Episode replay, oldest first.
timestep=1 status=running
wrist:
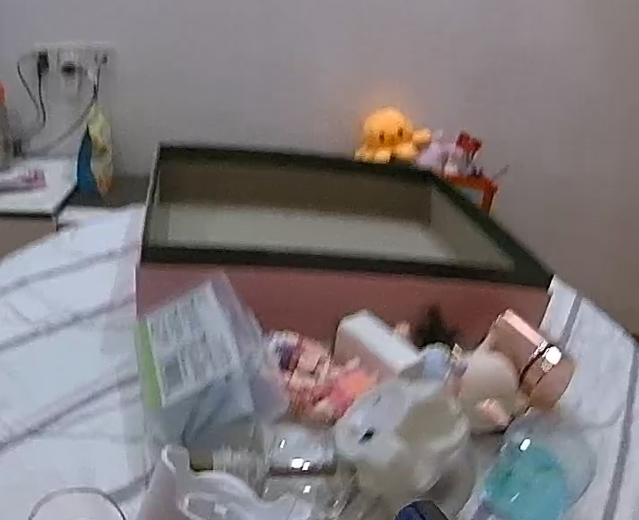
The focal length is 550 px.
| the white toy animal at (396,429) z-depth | 0.20 m. |
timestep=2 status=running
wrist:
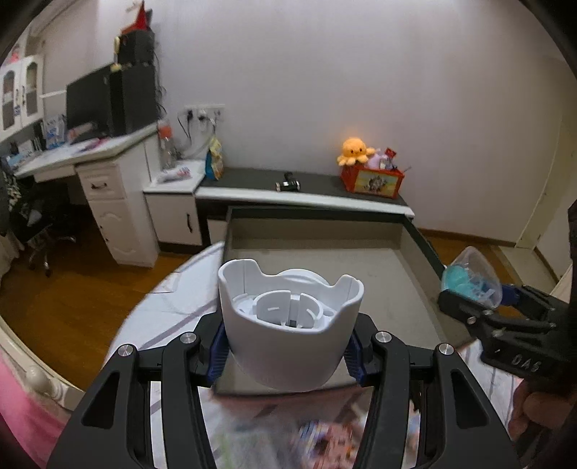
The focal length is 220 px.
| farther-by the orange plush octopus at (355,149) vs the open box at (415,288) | 0.79 m. |
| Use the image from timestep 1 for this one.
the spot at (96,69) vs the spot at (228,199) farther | The spot at (96,69). |
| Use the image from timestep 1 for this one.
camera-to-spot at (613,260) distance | 1.84 m. |
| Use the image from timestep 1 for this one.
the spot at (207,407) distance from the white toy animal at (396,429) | 0.08 m. |
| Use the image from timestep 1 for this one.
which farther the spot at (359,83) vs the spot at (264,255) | The spot at (359,83). |
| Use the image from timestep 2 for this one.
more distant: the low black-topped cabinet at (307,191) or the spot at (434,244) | The spot at (434,244). |
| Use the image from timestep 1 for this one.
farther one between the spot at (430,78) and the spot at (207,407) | The spot at (430,78). |
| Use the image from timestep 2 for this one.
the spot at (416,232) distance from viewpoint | 0.30 m. |
